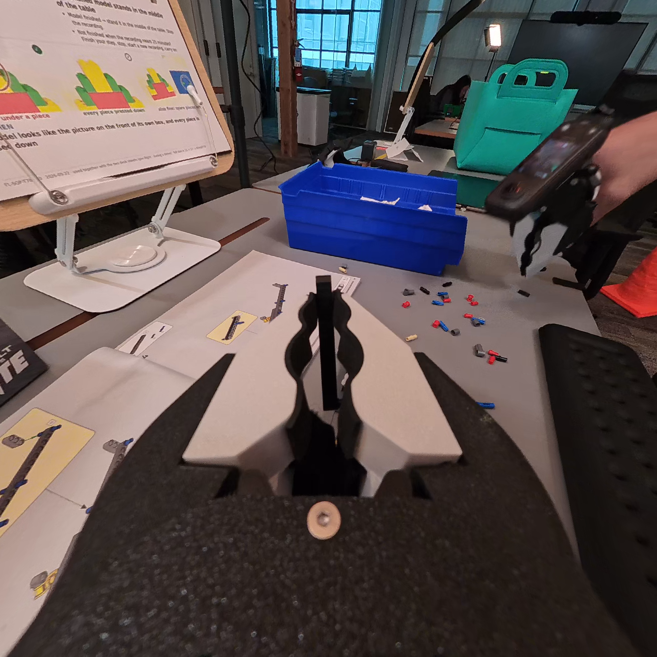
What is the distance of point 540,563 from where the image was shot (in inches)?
1.88

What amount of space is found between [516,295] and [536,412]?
220 mm

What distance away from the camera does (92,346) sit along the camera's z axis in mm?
294

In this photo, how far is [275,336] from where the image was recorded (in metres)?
0.10

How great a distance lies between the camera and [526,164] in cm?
28.7

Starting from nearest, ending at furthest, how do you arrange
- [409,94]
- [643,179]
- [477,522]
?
[477,522]
[643,179]
[409,94]

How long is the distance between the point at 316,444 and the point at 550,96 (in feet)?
4.30

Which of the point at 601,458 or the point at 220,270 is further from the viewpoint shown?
the point at 220,270

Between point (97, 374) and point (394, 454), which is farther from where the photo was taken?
point (97, 374)

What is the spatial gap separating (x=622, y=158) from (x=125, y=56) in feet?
1.79

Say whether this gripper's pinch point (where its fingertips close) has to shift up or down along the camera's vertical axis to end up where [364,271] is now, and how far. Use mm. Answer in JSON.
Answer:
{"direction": "up", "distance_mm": 78}

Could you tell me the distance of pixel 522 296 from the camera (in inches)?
16.73

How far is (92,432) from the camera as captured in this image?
218 millimetres

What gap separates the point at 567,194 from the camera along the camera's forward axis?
30.3cm

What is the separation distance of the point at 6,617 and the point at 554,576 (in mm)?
259

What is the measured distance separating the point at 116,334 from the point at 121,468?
1.031 feet

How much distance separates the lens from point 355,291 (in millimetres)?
405

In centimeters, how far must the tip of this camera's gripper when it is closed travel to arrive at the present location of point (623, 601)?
23.9

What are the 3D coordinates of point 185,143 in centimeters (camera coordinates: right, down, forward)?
(-18.3, -23.7, 35.3)

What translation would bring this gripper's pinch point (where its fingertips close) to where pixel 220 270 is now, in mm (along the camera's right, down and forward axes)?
(-166, -74, 272)

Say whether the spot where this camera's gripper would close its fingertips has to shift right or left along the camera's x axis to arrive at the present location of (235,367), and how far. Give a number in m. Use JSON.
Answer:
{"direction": "left", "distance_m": 0.030}

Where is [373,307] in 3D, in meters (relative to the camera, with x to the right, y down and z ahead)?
(0.062, -0.030, 0.380)

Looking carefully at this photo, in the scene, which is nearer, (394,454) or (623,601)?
(394,454)

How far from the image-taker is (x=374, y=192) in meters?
0.57

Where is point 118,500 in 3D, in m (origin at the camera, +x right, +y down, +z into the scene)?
(-0.042, 0.035, 0.056)

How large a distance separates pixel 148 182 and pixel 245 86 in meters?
5.99

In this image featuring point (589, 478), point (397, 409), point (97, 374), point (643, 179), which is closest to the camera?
point (397, 409)
